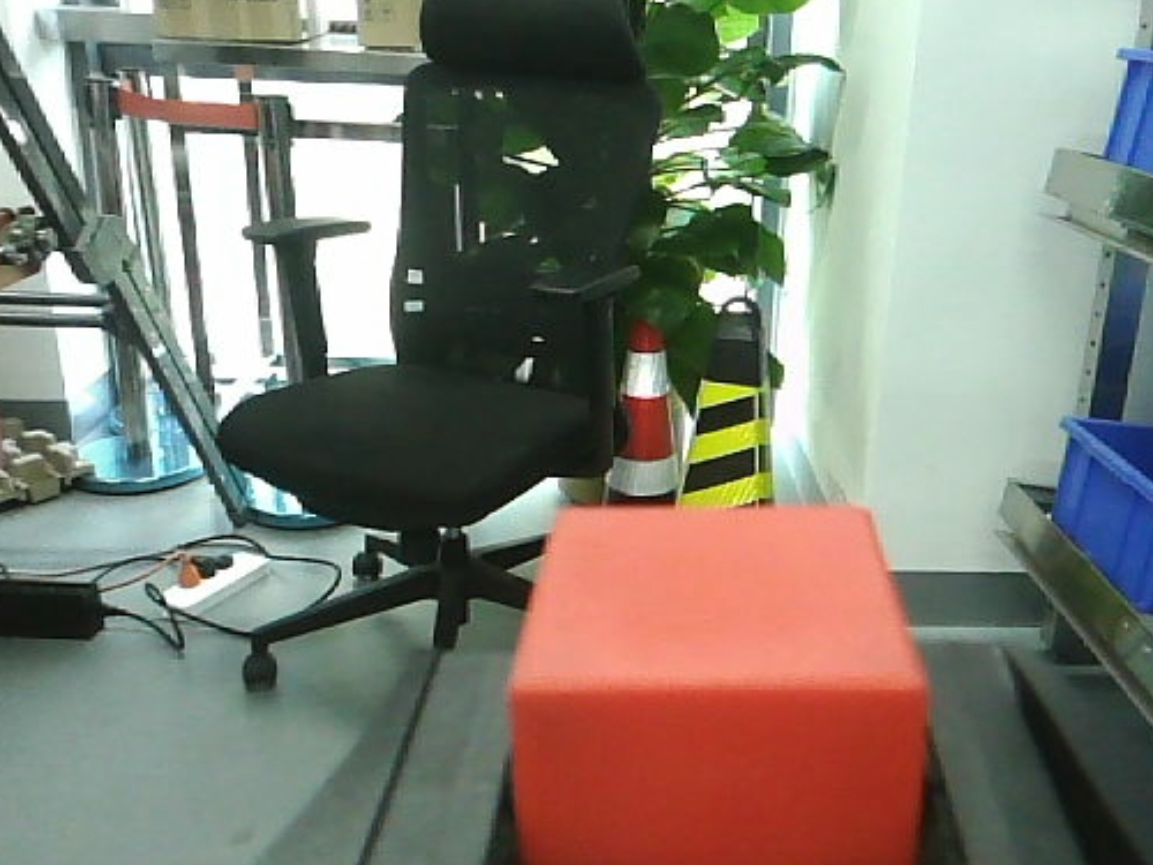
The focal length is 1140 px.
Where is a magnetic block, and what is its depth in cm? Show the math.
Pixel: (720, 693)
Edge pixels: (515, 755), (923, 755)
Span in pixels = 923 - 515 = 408 px
Physical span: about 2.9 cm
Distance from the camera = focal length * physical span / span in pixels = 1140 * 2.9 / 408 = 8.1 cm
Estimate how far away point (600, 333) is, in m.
1.789
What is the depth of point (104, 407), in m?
2.971
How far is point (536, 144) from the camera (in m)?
2.024
